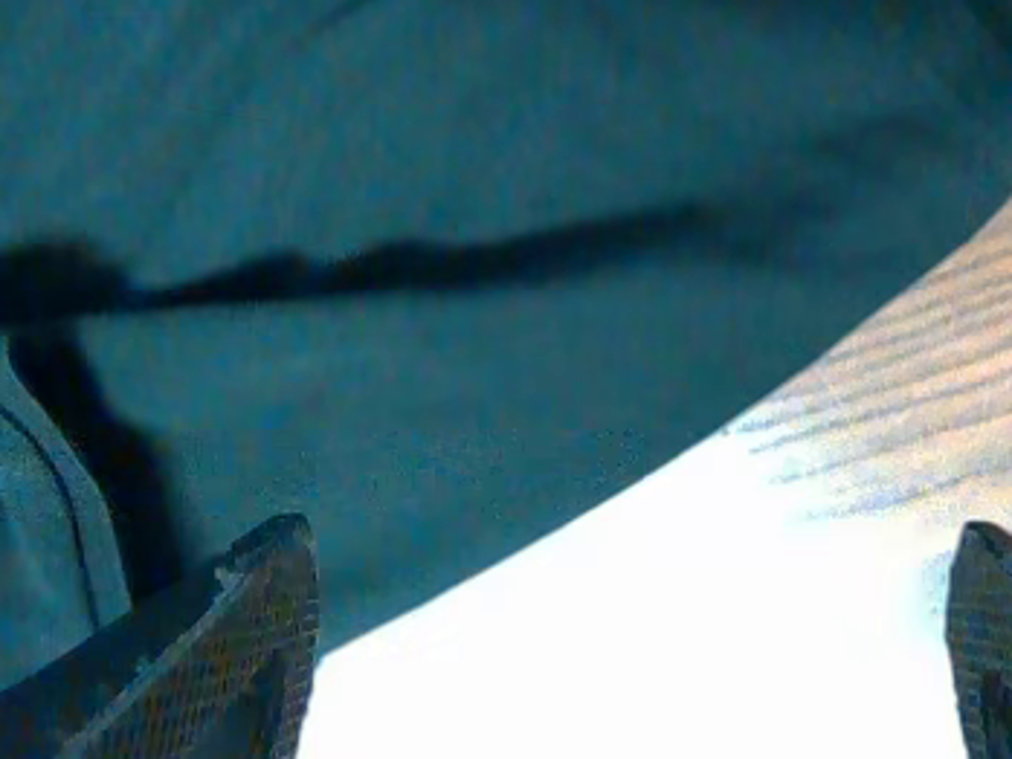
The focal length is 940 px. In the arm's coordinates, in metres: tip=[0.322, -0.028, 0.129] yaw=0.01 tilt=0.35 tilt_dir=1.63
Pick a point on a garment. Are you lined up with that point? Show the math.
Garment: pixel (363, 99)
Spot straight below the gripper: (649, 346)
Gap right in the image ≈ -0.069 m
Gap up in the image ≈ 0.061 m
Image right, in the arm's axes = (cos(yaw), sin(yaw)) = (cos(0.01), sin(0.01)) = (1.000, 0.010)
Image up, in the arm's axes = (-sin(yaw), cos(yaw)) = (-0.010, 1.000)
Move = gap right * image right + gap up * image up = -0.069 * (1.000, 0.010) + 0.061 * (-0.010, 1.000) = (-0.070, 0.060) m
Goal = tip + move = (0.322, -0.028) + (-0.070, 0.060) = (0.252, 0.032) m
Distance to move = sqrt((-0.070)^2 + 0.060^2) = 0.092 m
Lined up (within 0.02 m)? 0.092 >= 0.02, so no
